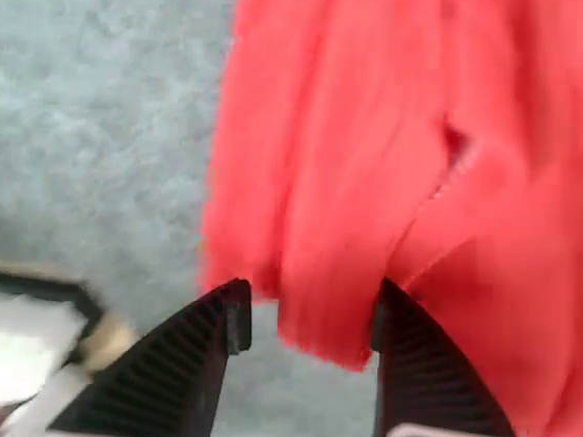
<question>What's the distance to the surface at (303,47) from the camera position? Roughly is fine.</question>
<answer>10 centimetres</answer>
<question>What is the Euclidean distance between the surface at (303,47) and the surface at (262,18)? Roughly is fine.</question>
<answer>1 centimetre</answer>
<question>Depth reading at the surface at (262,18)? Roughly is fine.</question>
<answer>9 centimetres</answer>
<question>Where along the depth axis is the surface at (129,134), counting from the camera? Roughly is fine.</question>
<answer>12 centimetres</answer>
